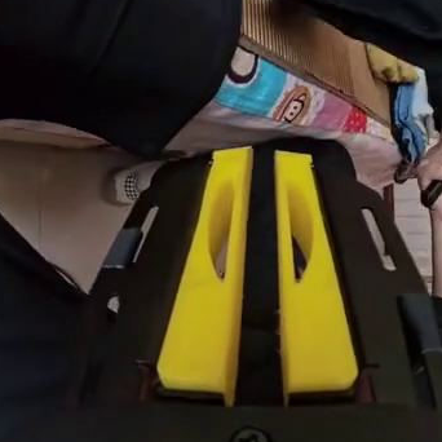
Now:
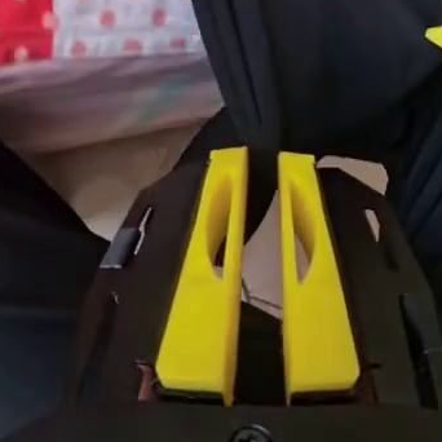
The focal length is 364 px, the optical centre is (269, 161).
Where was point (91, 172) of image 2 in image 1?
out of view
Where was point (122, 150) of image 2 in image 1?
[9, 151]
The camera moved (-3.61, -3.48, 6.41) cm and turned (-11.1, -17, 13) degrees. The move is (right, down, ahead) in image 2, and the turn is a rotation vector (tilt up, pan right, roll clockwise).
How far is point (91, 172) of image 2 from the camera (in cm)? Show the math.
Match in image 1: out of view, so can't triangulate
Estimated depth ≈ 63.1 cm
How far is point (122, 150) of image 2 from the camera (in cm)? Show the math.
Match in image 1: (9, 151)
Lens distortion: too large to triangulate
Estimated depth ≈ 67.1 cm
